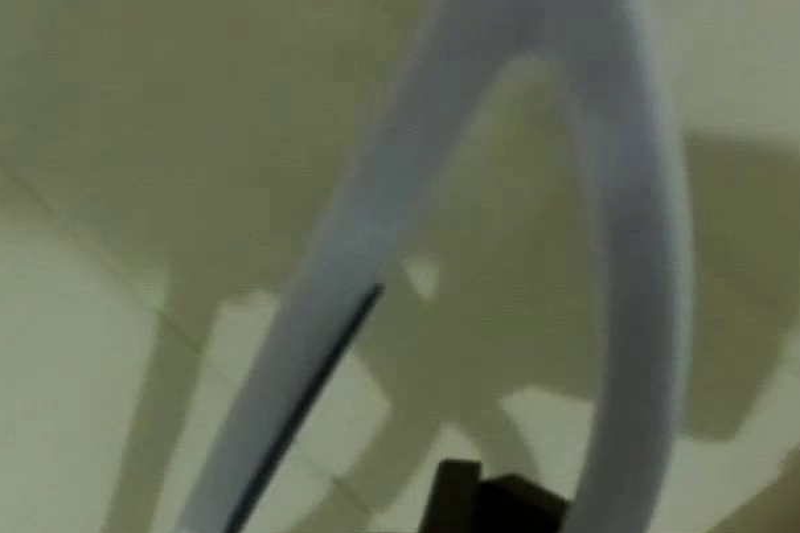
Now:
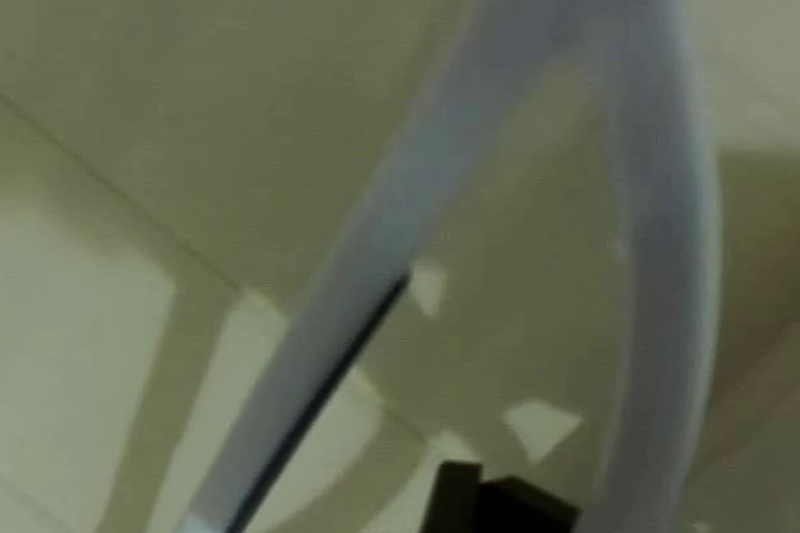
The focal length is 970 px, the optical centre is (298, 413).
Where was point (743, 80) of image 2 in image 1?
[788, 327]
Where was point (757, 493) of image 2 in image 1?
out of view
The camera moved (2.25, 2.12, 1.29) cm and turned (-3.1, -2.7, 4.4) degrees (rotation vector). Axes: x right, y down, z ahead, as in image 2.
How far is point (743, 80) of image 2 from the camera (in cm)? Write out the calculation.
In image 1: (788, 327)
Lens distortion: small
With the camera's turn undone = (788, 327) rotated by (3.1, 2.7, -4.4) degrees = (840, 230)
Disparity in y = 230 - 80 = 150 px
Pixels from centre = 230 - 413 = -183 px
Depth = (focal length * move down - pixels from centre * move ahead) / disparity = (970 * 2.12 - (-183) * 1.29) / 150 = (2056.4 - (-236.07)) / 150 = 2292.47 / 150 = 15.3 cm
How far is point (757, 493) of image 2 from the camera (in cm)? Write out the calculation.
In image 1: out of view, so can't triangulate
Depth by eye: about 16.2 cm
